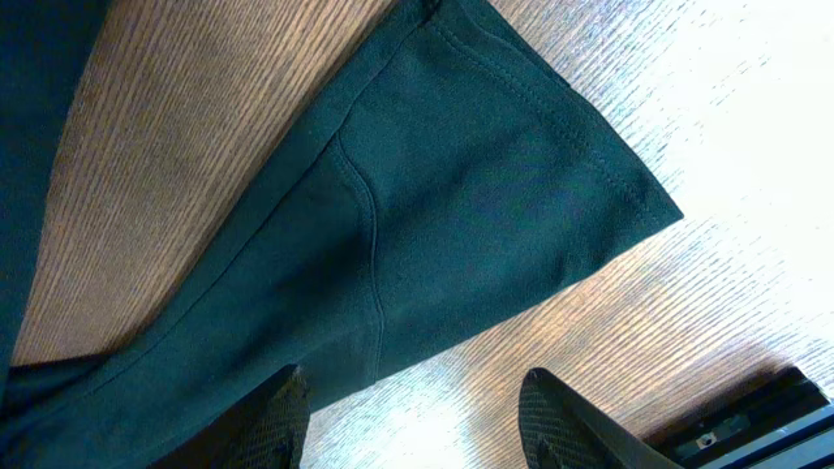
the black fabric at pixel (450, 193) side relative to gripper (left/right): right
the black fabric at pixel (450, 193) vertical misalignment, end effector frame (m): 0.015 up
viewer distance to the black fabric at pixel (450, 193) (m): 0.170
